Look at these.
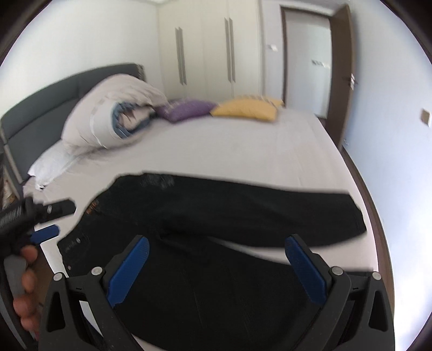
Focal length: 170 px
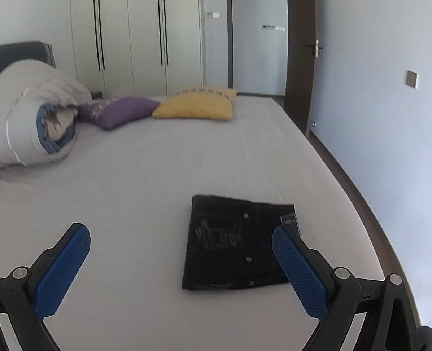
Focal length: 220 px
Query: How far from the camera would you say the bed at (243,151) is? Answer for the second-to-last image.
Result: I'd estimate 62.5 centimetres.
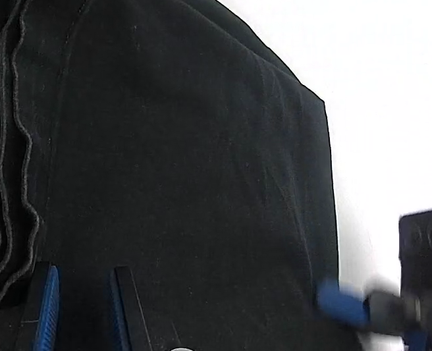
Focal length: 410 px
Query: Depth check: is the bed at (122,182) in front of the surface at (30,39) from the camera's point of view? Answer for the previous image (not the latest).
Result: Yes
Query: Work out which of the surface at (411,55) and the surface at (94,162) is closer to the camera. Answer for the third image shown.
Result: The surface at (94,162), it seems.
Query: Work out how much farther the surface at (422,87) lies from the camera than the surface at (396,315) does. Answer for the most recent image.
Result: By about 96.1 centimetres.
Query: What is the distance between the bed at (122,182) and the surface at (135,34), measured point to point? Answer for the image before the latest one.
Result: They're about 210.6 centimetres apart.
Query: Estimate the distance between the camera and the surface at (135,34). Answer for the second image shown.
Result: The camera is 198.3 centimetres from the surface at (135,34).
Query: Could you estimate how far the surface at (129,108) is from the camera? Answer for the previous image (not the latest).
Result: It's 111.0 centimetres away.
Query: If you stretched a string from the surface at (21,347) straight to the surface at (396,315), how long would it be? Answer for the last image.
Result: Roughly 24.7 centimetres in a straight line.
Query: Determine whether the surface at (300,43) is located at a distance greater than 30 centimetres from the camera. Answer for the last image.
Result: Yes
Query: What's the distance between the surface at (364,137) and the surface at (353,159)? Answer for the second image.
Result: Around 24.0 centimetres, point to point.
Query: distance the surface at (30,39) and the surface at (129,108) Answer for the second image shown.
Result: roughly 152.6 centimetres
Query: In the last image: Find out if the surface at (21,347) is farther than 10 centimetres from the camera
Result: No
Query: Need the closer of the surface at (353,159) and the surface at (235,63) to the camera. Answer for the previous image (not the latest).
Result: The surface at (353,159), I think.
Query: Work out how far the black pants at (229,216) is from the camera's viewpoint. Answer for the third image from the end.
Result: Roughly 35.1 centimetres.
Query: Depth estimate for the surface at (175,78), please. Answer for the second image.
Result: Approximately 226.6 centimetres.
